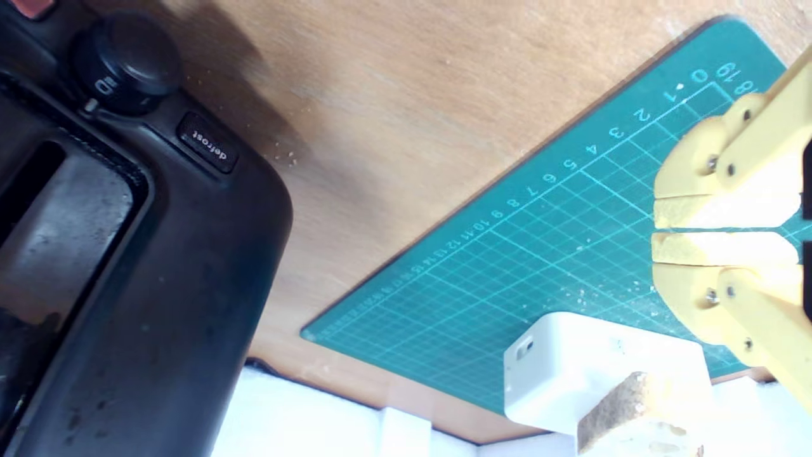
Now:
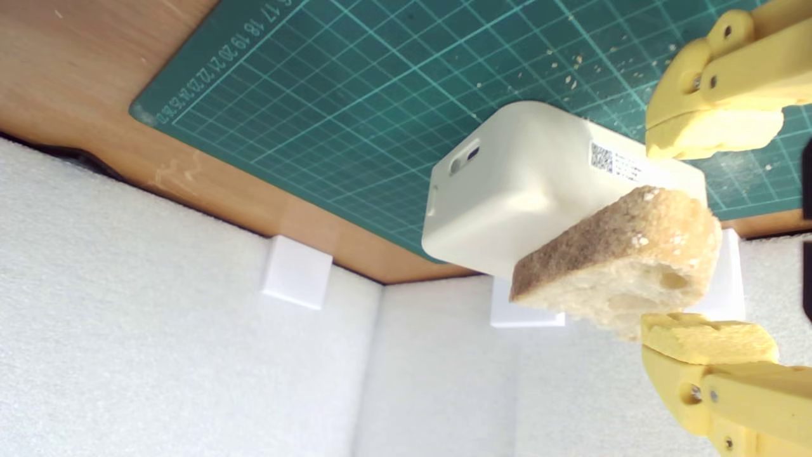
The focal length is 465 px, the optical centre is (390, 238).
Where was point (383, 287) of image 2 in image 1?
[477, 447]
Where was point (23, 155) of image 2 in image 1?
hidden
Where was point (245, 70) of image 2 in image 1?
[379, 308]
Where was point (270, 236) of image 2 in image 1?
[380, 408]
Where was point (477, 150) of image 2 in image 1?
[532, 343]
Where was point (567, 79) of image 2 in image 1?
[579, 300]
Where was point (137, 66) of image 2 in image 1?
[312, 310]
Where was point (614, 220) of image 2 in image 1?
[624, 394]
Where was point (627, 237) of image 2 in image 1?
[632, 406]
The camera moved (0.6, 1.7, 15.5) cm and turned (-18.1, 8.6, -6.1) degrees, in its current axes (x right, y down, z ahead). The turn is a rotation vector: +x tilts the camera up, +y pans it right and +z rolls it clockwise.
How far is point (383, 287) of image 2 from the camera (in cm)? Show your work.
In image 1: (477, 447)
Lens distortion: small
With the camera's turn undone = (477, 447) rotated by (18.1, -8.6, 6.1) degrees = (389, 290)
Shift in x = 389 − 383 = 6 px, too small to triangulate
Estimated depth ≈ 62.0 cm
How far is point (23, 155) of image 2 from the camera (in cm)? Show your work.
In image 1: hidden, so can't triangulate
Estimated depth ≈ 37.9 cm
